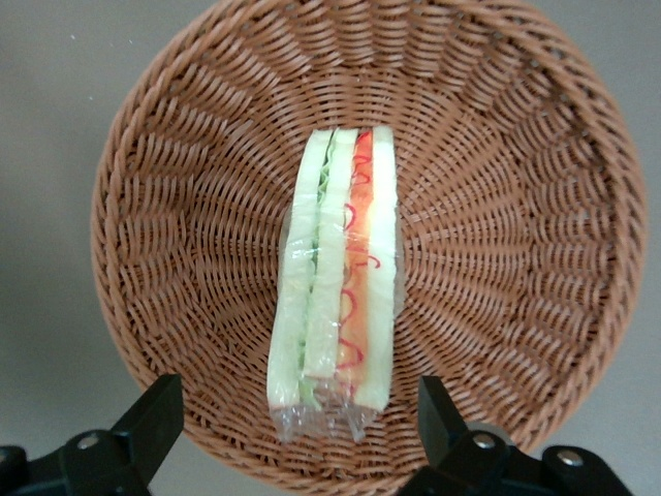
Alignment to the basket at [495, 207], two components please: lateral and vertical. Report lengths in metres.
Answer:
0.11 meters to the right; 0.07 meters up
What translation of the gripper, in its own frame, lands the fingertips on the sandwich at [336, 274]? Report lengths in metres.
Answer:
0.01 meters to the right; 0.04 meters up; 0.01 meters forward
what's the forward distance to the basket at [495, 207] from the fingertips along the gripper's pointing direction
Report lengths in metres.
Answer:
0.09 meters
